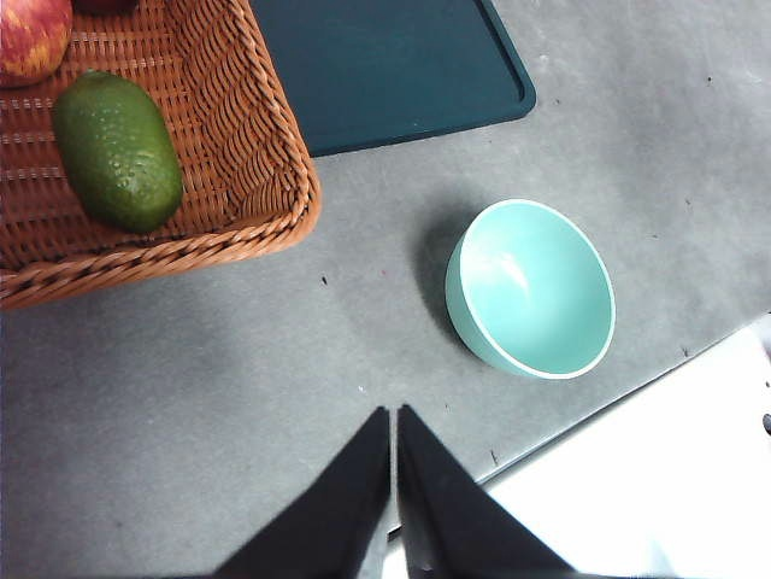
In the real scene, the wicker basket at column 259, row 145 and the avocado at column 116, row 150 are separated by 7.8 cm, point to point.
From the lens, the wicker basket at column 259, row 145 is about 31.0 cm away.
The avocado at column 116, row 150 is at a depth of 25.6 cm.
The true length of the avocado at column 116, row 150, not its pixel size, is 8.2 cm.
